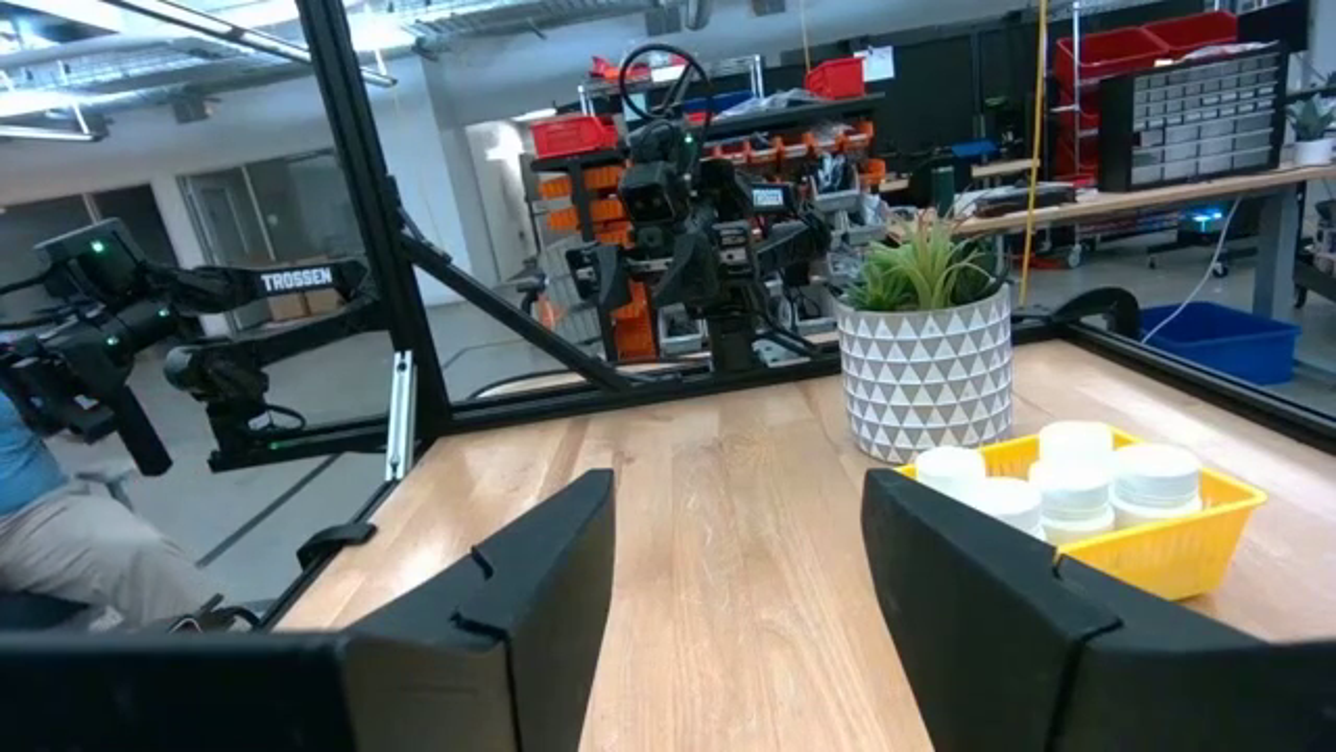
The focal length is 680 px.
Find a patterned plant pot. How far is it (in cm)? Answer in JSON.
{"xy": [925, 358], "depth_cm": 49.8}
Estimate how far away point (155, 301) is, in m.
0.682
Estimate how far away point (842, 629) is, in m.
0.366
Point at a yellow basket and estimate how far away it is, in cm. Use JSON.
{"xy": [1172, 554], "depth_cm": 31.7}
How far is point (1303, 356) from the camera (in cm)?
266.0
